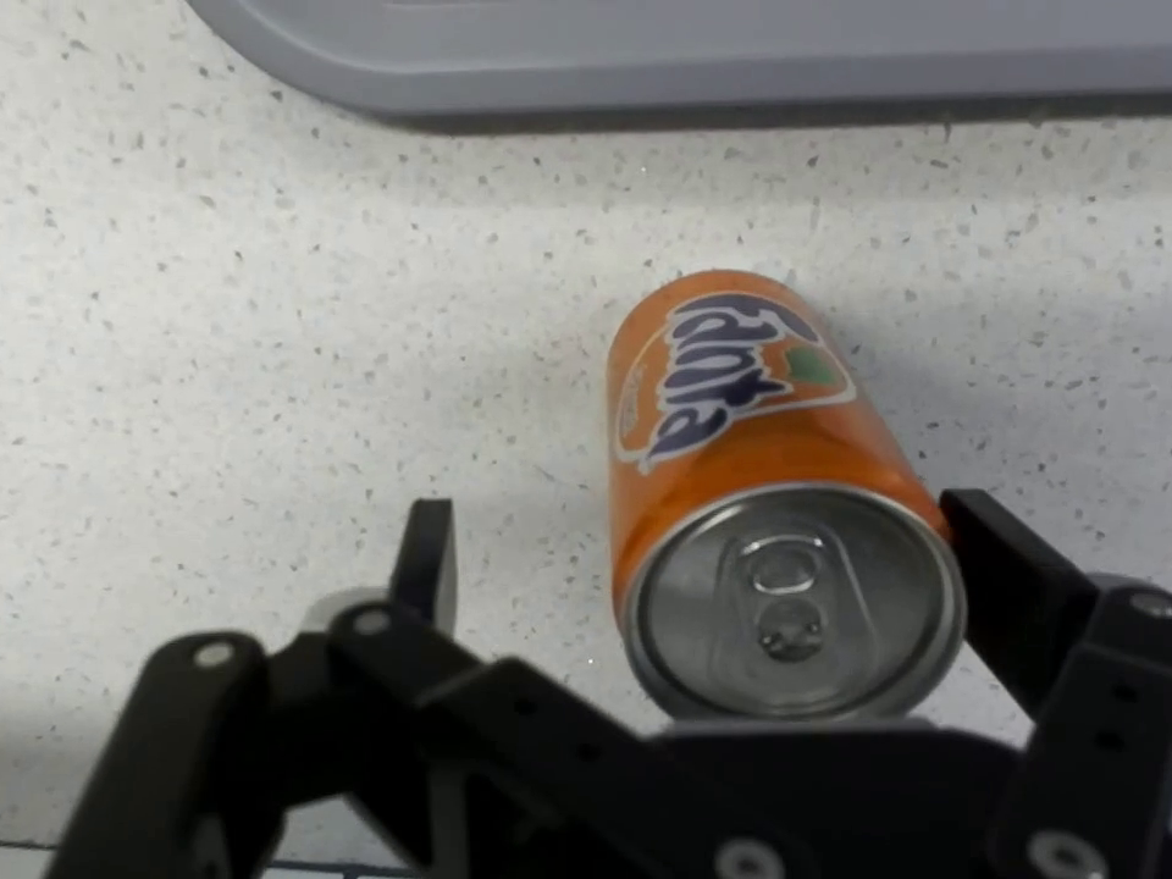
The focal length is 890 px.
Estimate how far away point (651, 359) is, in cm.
18.7
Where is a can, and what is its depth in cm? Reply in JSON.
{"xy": [788, 587], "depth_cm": 14.2}
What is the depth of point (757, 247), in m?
0.22
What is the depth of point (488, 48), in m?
0.19
